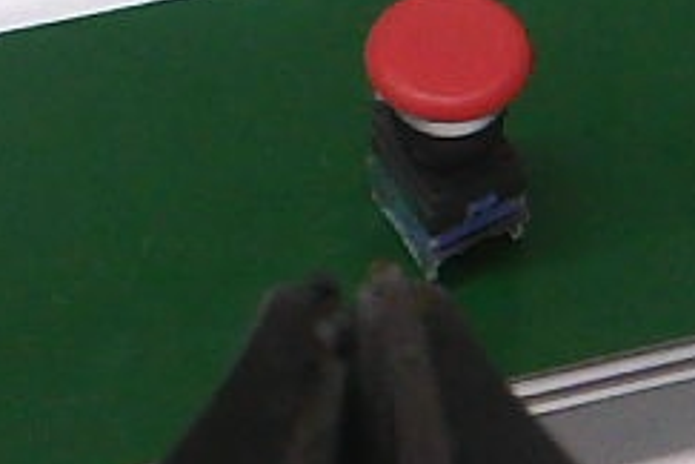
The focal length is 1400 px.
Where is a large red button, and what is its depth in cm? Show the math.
Pixel: (447, 50)
Endpoints: (364, 55), (530, 55)
Apparent size = 530 - 364 = 166 px
Real size: about 3.8 cm
Depth = focal length * real size / apparent size = 1400 * 3.8 / 166 = 32.0 cm
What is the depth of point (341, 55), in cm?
41.1
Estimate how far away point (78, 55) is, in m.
0.417
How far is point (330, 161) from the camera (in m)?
0.388
